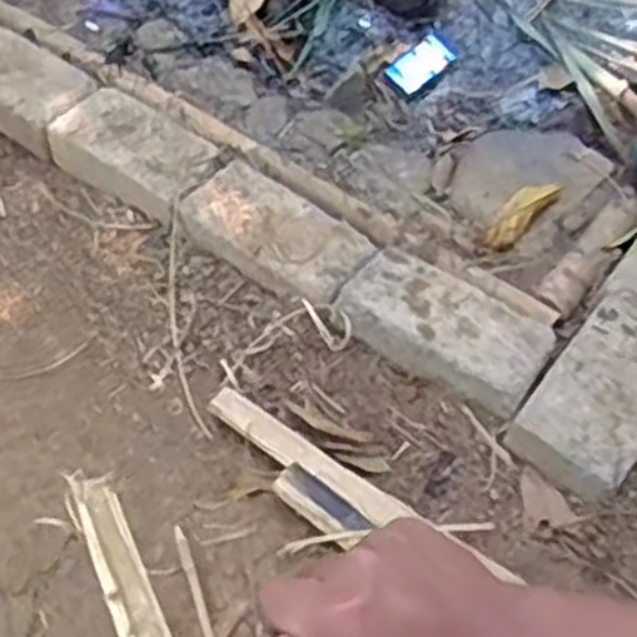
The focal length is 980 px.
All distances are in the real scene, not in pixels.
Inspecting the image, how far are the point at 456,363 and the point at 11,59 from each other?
0.703 metres

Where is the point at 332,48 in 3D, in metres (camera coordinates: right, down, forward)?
(0.019, -0.393, 1.396)

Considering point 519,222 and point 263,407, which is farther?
point 519,222

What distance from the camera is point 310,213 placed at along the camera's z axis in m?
1.083

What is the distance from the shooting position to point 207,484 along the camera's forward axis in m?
0.955

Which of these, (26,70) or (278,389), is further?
(26,70)

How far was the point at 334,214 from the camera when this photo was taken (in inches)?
43.72

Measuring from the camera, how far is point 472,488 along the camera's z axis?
36.96 inches

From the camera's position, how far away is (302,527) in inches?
36.25

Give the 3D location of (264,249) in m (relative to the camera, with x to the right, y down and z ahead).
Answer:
(-0.058, -0.075, 1.046)

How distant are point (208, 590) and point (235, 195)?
430 millimetres

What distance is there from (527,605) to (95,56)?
3.349 feet

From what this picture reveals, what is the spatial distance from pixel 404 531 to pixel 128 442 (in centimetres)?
56.4

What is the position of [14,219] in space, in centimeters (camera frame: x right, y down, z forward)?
(-36.6, -12.0, 115.9)

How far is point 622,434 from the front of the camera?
36.77 inches

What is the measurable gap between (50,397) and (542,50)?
2.828 feet

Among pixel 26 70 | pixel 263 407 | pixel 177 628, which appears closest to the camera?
pixel 177 628

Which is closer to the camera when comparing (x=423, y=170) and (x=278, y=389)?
(x=278, y=389)

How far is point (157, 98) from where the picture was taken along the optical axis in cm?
122.9

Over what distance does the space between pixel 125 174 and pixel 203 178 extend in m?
0.089

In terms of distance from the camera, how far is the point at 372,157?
118.2 centimetres

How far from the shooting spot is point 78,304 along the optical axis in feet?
3.563

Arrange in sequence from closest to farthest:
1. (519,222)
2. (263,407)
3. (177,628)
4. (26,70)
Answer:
(177,628), (263,407), (519,222), (26,70)
